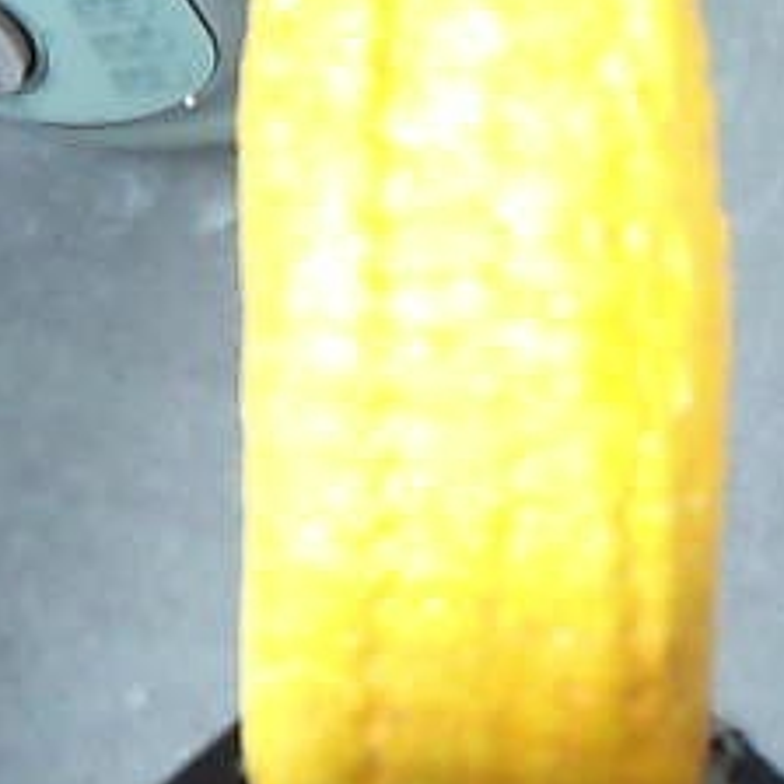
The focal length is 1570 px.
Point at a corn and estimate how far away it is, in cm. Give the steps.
Location: (481, 141)
Endpoints: (245, 477), (717, 485)
Size in pixels = √((717 − 245)² + (485 − 477)²) = 472 px
Real size ≈ 3.2 cm
Distance from the camera = focal length × real size / size in pixels = 1570 × 3.2 / 472 = 10.6 cm
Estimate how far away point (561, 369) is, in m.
0.102
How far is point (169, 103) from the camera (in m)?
0.352
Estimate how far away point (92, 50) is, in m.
0.334
